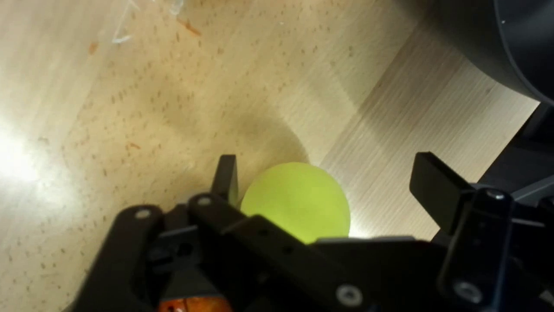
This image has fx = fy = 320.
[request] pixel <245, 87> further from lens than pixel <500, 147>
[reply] nope
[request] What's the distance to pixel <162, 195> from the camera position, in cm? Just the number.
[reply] 18.1
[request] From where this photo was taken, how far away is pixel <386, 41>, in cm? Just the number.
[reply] 18.4
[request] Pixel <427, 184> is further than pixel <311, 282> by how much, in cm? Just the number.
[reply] 7.6
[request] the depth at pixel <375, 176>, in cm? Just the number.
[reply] 21.7
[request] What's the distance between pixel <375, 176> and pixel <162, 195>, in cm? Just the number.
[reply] 13.8
